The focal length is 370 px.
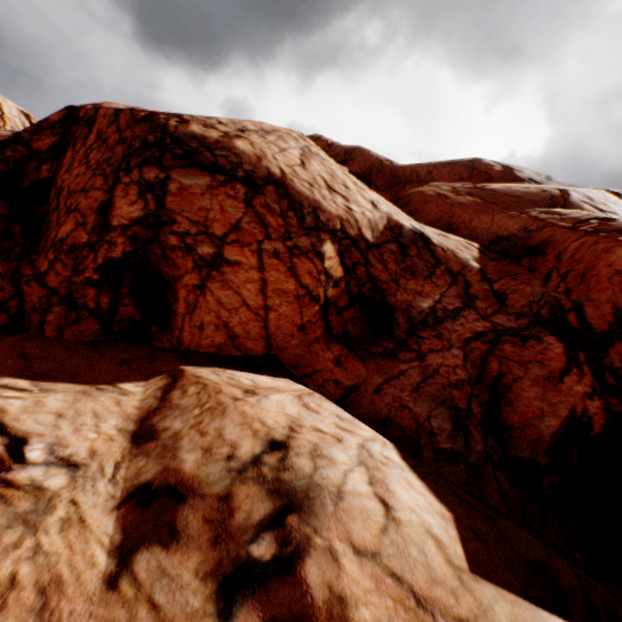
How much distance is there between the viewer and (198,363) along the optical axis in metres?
7.47

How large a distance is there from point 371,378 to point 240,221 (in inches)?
184

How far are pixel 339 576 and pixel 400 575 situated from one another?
2.34 ft

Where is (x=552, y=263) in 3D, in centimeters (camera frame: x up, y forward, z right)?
(142, 1058, 712)

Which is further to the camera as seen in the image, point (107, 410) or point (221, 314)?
point (221, 314)

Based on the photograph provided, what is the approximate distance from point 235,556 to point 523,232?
12557 mm

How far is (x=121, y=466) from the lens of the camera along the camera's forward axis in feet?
15.9

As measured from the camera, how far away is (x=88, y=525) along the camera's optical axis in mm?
4023

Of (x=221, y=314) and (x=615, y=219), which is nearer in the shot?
(x=221, y=314)

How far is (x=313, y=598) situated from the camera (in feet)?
11.4

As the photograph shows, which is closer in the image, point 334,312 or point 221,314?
point 221,314

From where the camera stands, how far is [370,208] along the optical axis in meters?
9.82

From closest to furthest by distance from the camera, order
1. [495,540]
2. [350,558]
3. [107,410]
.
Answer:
[350,558]
[495,540]
[107,410]

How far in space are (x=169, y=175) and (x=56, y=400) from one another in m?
5.09

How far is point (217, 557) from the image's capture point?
12.2 ft

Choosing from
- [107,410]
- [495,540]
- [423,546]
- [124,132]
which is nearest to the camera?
[423,546]

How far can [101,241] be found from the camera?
7.78m

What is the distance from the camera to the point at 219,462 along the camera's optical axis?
15.5ft

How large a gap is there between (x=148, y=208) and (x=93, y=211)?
1.23m

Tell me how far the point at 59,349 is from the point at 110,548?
15.0 ft

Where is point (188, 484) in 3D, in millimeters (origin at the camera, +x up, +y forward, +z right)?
(-2073, 4458, -1461)

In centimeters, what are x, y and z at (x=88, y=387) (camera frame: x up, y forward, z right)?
(-127, 622, -372)

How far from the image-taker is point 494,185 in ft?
53.8
